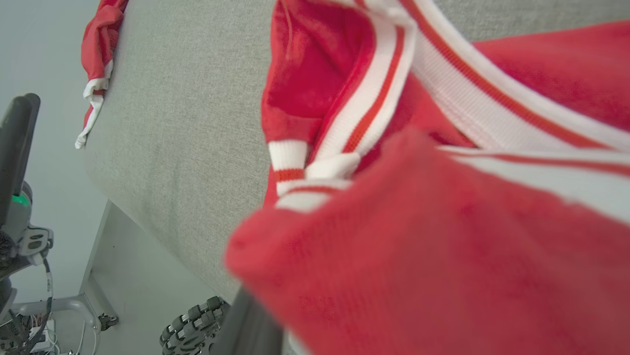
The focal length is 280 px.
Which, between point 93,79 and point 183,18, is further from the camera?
point 93,79

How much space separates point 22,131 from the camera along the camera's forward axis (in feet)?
0.526

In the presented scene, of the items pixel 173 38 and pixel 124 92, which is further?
pixel 124 92

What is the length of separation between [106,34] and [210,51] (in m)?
0.281

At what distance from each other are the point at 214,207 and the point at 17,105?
0.473ft

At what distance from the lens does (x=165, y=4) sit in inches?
12.64

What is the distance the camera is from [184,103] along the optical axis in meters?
0.252

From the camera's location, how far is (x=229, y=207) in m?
0.203

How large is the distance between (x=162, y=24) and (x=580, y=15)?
1.219 ft

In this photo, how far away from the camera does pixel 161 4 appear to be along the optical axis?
0.329 m

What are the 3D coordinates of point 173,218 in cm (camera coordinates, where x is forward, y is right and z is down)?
(24.4, -12.8, 3.7)

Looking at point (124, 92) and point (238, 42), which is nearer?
point (238, 42)

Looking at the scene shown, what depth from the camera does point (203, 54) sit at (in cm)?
24.9

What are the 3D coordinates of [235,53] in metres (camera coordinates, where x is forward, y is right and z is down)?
(0.224, -0.066, -0.103)

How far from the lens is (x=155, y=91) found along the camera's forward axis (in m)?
0.286

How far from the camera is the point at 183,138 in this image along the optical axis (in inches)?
9.64

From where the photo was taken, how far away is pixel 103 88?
1.215 ft

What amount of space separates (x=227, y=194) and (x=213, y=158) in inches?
1.35

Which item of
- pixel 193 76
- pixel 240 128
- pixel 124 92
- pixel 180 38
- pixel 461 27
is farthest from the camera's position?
pixel 124 92

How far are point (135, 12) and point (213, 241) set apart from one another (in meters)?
0.385

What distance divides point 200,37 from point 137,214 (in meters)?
0.196

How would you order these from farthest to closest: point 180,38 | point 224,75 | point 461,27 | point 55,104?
point 55,104, point 180,38, point 224,75, point 461,27

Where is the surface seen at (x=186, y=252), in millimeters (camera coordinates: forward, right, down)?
(231, -111, 65)
